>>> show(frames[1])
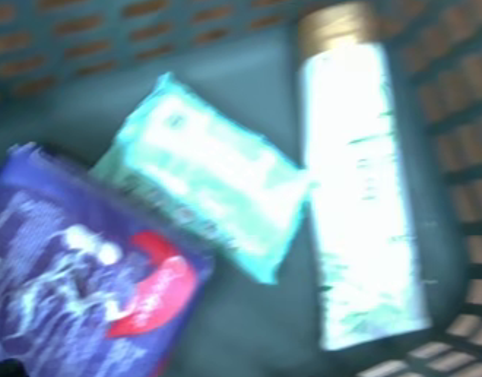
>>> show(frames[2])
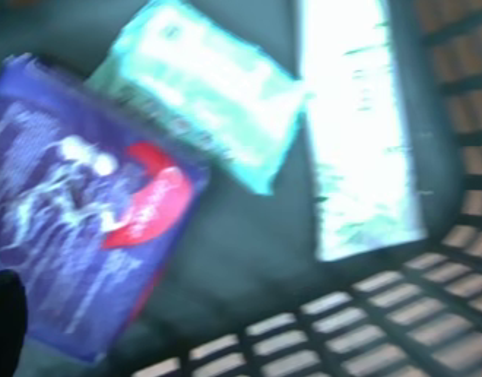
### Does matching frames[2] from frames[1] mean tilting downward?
yes

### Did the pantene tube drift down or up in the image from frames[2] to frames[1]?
down

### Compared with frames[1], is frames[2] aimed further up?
no

